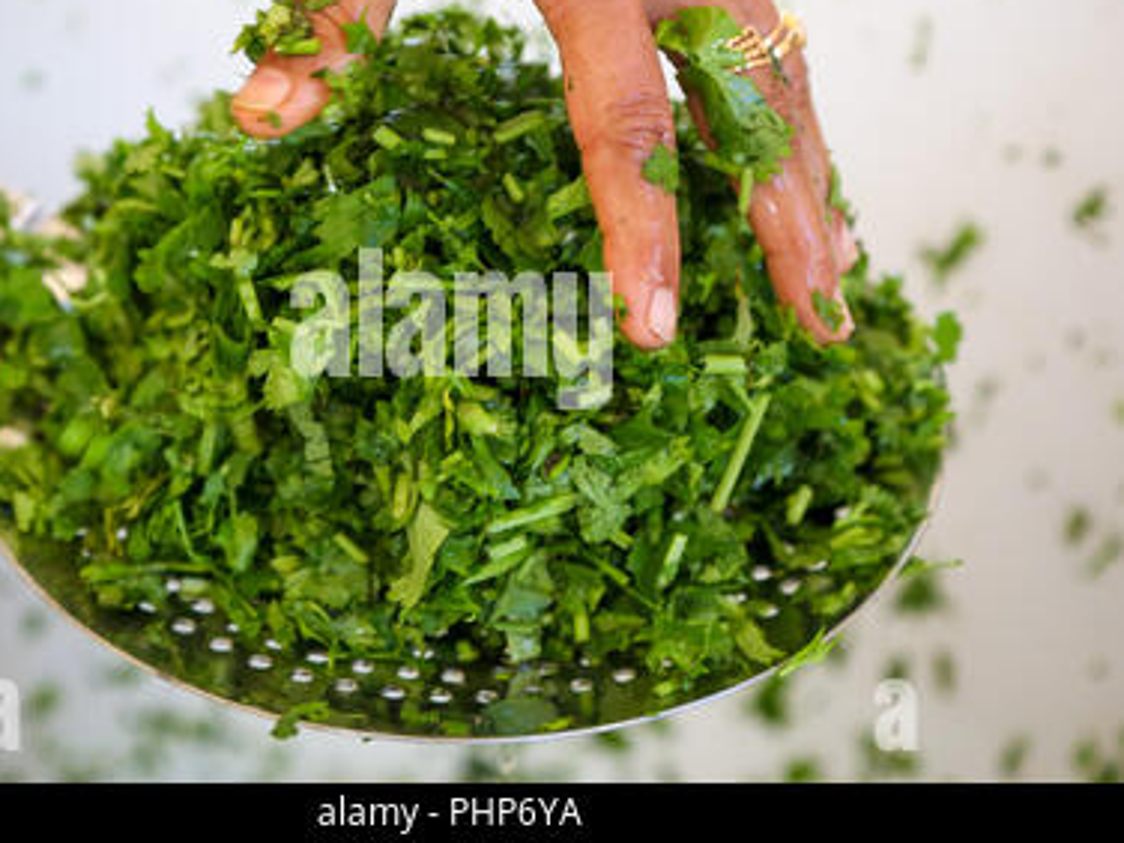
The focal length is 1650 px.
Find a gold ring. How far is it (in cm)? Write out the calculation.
Location: (769, 43)
Endpoints: (742, 55), (805, 28)
Size in the image = √((805 - 742)² + (55 - 28)²) = 69 px
Actual size ≈ 1.5 cm
Depth = focal length · actual size / size in the image = 1650 · 1.5 / 69 = 35.9 cm
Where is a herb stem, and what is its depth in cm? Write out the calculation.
Location: (739, 452)
Endpoints: (715, 512), (766, 396)
Size in the image = √((766 - 715)² + (512 - 396)²) = 127 px
Actual size ≈ 2.7 cm
Depth = focal length · actual size / size in the image = 1650 · 2.7 / 127 = 35.1 cm
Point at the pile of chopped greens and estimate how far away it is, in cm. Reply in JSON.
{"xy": [437, 458], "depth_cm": 33.4}
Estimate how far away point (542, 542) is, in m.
0.348
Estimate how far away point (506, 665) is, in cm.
35.7
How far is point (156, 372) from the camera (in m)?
0.377
